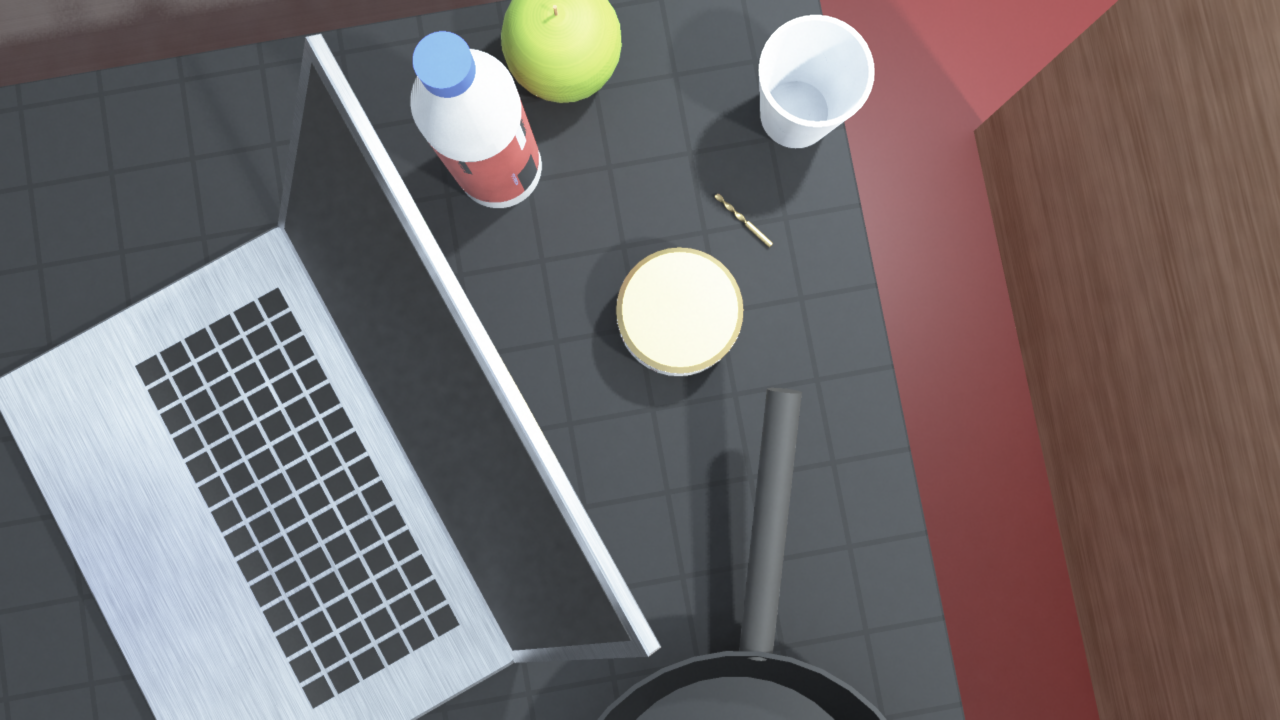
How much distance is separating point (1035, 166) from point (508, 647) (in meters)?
0.879

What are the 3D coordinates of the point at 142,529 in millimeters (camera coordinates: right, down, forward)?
(-337, 115, 597)

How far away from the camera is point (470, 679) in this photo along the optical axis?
1.932 ft

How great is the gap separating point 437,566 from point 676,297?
242mm

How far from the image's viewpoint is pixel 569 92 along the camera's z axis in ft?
1.930

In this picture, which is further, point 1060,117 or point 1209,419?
point 1060,117

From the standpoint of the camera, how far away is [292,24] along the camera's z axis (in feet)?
3.383

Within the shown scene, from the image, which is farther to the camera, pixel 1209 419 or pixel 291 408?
pixel 1209 419

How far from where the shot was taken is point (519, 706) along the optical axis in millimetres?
599

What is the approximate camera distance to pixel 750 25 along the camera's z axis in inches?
25.13

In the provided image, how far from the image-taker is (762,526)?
552 millimetres

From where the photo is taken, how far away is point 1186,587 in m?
0.931

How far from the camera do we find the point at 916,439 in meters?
1.213

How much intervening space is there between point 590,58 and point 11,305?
44.3 cm

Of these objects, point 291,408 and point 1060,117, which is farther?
point 1060,117

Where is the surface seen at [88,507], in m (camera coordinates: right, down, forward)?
(-0.375, 0.100, 0.598)

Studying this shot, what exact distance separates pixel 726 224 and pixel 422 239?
0.862ft

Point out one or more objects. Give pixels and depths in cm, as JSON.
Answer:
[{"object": "cup", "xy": [812, 79], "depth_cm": 62.4}, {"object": "bottle", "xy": [474, 120], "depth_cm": 48.4}]
